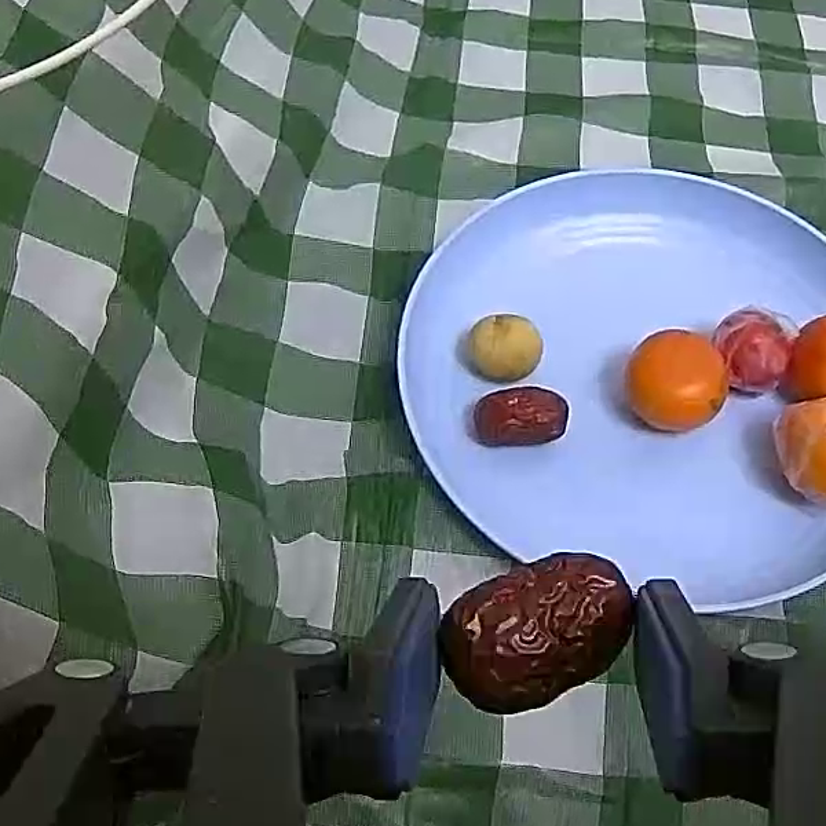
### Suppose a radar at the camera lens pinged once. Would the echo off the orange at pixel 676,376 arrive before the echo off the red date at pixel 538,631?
No

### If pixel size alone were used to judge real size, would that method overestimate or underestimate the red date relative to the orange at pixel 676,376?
Overestimate

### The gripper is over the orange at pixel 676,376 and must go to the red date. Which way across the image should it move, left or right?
Left

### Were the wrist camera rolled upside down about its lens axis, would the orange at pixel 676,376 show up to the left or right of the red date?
Left

